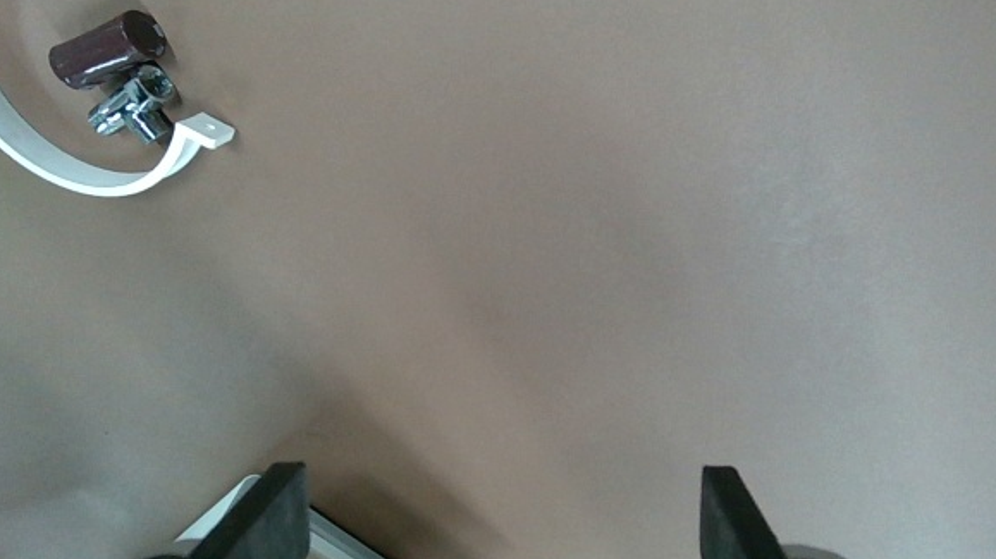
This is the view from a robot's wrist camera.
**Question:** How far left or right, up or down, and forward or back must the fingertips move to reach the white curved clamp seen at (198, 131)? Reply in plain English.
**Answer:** To bring the fingertips to the white curved clamp seen at (198, 131), the gripper must move 20 cm left, 11 cm up and 25 cm forward.

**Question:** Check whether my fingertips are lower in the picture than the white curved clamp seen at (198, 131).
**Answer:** Yes.

